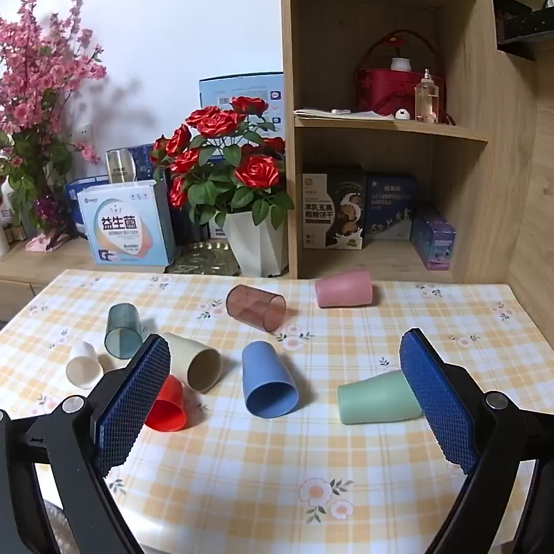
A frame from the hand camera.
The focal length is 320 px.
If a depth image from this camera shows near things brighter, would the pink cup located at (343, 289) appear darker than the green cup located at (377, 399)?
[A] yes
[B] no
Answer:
A
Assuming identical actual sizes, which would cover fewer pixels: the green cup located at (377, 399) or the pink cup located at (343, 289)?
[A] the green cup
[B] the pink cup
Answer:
B
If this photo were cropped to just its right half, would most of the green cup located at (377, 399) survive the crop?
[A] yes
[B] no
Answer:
A
